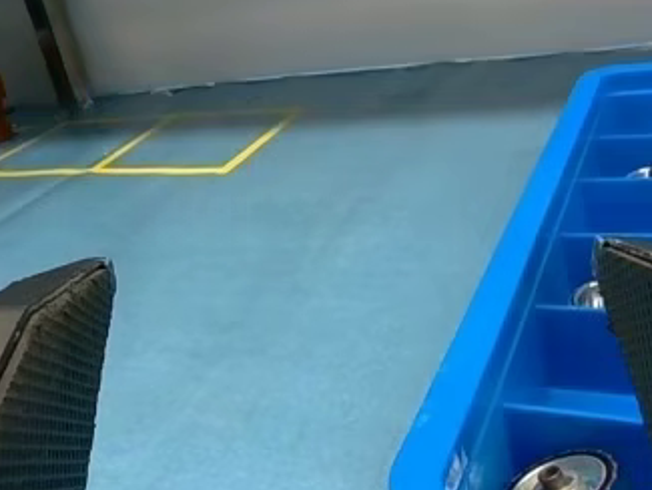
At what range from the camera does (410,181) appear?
507 mm

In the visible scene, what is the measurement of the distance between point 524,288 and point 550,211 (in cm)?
5.6

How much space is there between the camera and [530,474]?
0.740 ft

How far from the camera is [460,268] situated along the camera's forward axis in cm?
39.5

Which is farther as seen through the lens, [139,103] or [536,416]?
[139,103]

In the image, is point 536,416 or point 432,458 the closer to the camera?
point 432,458

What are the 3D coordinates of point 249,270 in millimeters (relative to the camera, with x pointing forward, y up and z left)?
(439, -13, 42)

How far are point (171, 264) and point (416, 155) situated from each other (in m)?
0.186

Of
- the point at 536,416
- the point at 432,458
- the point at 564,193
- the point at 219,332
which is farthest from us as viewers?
the point at 219,332

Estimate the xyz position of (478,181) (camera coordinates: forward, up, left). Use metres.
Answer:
(0.484, 0.039, -0.092)

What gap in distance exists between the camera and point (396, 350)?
0.343 meters

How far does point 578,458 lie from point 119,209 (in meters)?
0.413

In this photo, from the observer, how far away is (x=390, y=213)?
1.536ft

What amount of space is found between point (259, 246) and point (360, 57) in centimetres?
37.3

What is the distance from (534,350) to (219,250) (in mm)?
241

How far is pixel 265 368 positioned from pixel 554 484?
160 millimetres

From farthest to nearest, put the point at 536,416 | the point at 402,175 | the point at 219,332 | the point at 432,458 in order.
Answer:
the point at 402,175 → the point at 219,332 → the point at 536,416 → the point at 432,458

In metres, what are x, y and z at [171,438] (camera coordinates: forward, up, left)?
(0.318, -0.076, 0.061)

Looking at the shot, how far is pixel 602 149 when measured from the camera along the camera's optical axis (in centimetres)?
39.7

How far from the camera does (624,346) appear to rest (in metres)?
0.106

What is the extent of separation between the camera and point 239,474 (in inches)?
11.55

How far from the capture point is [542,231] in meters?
0.291

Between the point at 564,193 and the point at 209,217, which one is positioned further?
the point at 209,217
